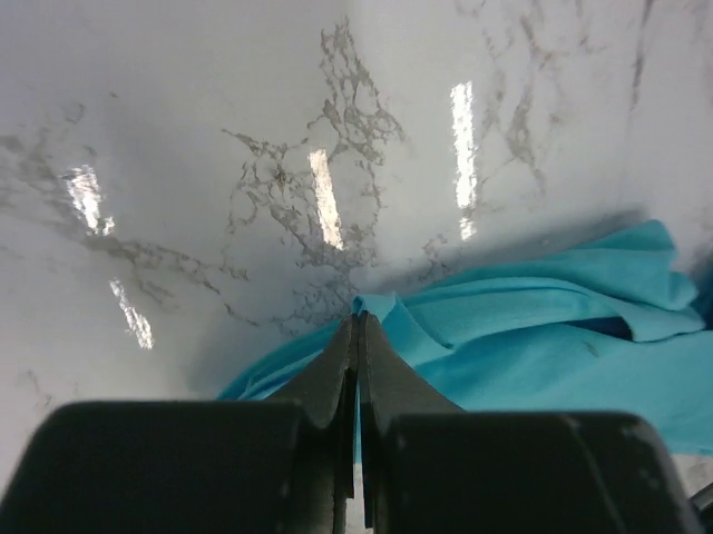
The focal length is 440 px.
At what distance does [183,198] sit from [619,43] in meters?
0.203

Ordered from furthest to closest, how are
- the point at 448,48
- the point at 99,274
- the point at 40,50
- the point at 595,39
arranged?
the point at 595,39
the point at 448,48
the point at 99,274
the point at 40,50

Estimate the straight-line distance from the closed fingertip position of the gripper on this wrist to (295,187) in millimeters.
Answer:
56

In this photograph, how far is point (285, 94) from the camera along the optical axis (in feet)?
0.490

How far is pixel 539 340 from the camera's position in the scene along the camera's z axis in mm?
210

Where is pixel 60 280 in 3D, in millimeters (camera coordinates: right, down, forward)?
(-100, 4, 143)

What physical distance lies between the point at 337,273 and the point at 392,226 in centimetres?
3.1

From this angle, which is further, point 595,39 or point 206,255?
point 595,39

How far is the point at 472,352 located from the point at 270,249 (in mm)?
107

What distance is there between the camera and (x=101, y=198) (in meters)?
0.139

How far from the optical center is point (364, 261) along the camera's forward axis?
0.188 metres

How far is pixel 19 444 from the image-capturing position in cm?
15.7

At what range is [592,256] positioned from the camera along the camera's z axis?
212mm

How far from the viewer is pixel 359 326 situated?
5.13 inches

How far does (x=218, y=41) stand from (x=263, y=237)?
67mm

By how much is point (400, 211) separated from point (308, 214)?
0.041m

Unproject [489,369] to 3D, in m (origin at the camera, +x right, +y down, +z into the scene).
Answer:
(0.061, 0.049, 0.209)

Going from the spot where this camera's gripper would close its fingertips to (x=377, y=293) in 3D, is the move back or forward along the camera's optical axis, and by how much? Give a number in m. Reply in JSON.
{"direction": "forward", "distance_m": 0.047}

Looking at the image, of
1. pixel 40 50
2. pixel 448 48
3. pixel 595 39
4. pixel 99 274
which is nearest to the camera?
pixel 40 50

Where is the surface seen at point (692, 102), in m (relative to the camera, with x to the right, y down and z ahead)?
(0.179, -0.090, 0.234)

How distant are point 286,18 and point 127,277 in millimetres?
102

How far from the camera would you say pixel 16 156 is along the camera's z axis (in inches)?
4.95

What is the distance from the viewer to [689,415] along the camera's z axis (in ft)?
0.923

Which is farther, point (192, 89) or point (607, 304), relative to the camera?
point (607, 304)

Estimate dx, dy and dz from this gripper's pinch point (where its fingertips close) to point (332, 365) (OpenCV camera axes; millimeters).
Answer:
(-5, 3, -52)

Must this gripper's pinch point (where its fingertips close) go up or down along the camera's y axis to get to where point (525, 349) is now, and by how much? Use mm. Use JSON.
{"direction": "down", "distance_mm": 20}
